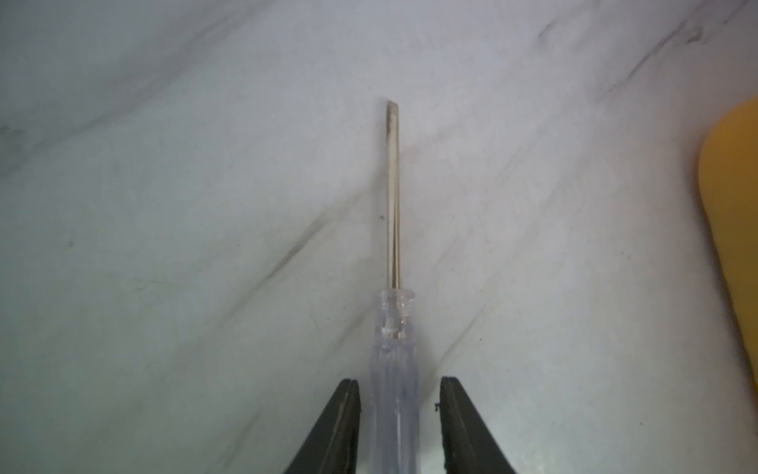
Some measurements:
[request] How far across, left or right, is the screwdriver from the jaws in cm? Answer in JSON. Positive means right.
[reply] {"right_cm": 0.1}
